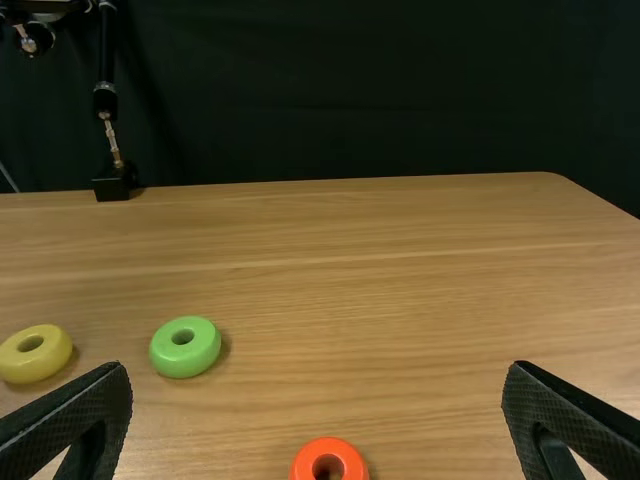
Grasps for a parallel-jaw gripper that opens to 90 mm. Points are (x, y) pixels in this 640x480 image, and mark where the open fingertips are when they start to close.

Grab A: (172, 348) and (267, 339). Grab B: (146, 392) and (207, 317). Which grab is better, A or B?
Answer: B

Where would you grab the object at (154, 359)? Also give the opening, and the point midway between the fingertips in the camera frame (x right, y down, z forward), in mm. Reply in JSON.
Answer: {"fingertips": [[138, 368], [233, 338]], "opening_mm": 73, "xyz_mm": [-98, 87, 302]}

